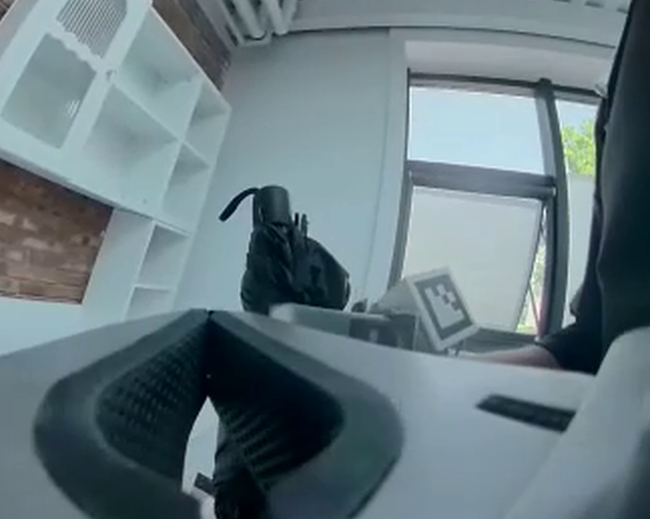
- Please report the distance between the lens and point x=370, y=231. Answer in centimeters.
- Approximately 153.3 cm.
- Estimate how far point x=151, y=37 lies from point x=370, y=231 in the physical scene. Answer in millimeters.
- Approximately 1293 mm.
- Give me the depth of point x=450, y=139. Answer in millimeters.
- Approximately 1879 mm.
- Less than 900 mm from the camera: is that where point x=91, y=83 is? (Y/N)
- Y.
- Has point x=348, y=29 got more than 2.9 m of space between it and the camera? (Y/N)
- N.
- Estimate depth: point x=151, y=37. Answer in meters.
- Approximately 0.765 m.
